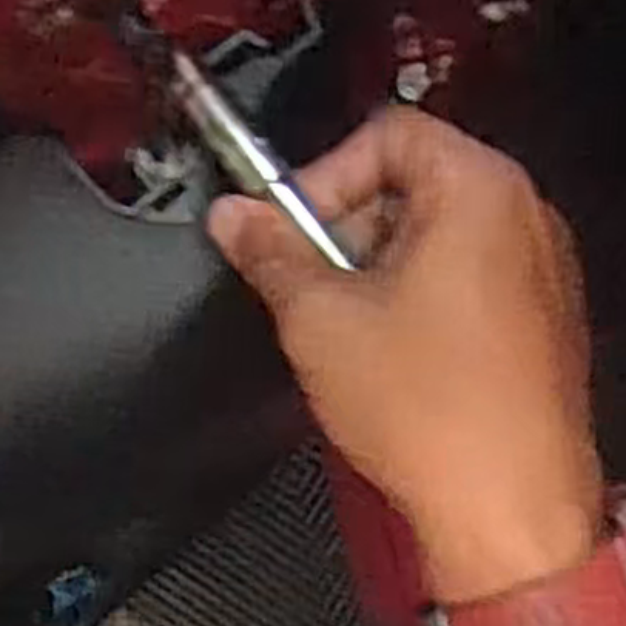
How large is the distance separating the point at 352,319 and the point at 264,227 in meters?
0.061

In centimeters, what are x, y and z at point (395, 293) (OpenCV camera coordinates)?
(2.2, -0.5, 32.3)

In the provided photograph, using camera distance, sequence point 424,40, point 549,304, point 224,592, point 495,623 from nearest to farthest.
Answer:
point 495,623 < point 549,304 < point 424,40 < point 224,592

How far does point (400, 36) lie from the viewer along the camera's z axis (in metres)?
0.641

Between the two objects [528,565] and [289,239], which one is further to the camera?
[289,239]

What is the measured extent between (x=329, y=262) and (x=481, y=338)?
7.1cm

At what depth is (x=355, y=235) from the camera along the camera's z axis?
1.245 feet

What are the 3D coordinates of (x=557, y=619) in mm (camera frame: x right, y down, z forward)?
(60, 75, 300)

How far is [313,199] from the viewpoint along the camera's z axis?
1.236 feet

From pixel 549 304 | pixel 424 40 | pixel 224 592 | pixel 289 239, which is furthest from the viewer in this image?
pixel 224 592

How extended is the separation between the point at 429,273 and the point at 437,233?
13 mm

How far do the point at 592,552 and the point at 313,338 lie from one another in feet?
0.297

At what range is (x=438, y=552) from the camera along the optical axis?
30.5 centimetres

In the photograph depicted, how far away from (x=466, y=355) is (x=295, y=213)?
0.085m

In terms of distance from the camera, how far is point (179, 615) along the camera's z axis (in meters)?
1.304

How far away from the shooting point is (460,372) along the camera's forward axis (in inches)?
12.26

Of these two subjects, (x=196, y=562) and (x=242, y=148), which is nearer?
(x=242, y=148)

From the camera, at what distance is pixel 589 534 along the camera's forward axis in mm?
306

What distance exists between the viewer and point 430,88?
0.655 meters

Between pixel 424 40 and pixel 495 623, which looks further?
pixel 424 40

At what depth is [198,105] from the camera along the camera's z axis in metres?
0.374

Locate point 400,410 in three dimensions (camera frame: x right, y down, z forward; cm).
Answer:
(2.2, 2.5, 31.1)

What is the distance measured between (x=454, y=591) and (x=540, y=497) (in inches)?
1.25
